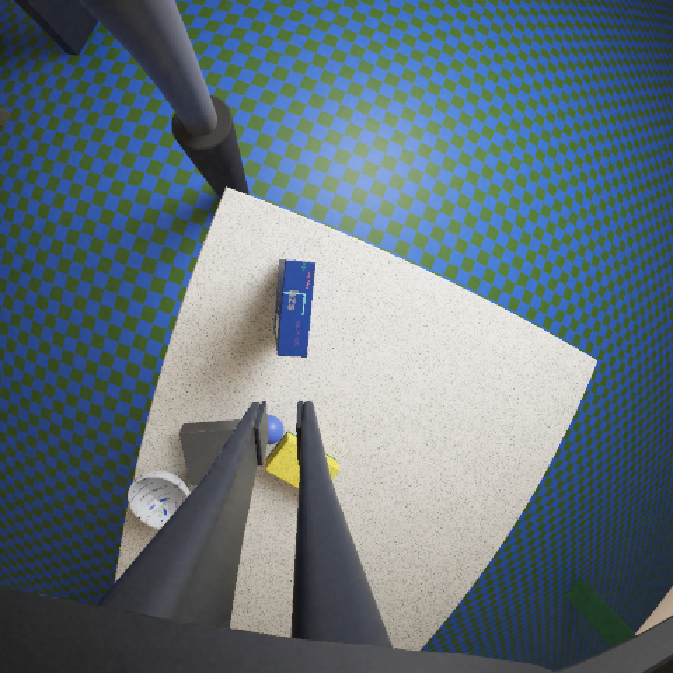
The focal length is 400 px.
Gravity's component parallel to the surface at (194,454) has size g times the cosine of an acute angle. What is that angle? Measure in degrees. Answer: 90
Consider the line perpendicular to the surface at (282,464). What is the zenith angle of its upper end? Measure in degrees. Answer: 1
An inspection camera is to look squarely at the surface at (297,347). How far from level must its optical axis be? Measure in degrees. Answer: 90
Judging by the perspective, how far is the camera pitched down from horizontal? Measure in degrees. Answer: 75
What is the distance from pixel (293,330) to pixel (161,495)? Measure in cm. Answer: 41.8
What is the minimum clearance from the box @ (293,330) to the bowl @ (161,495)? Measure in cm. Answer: 28.1
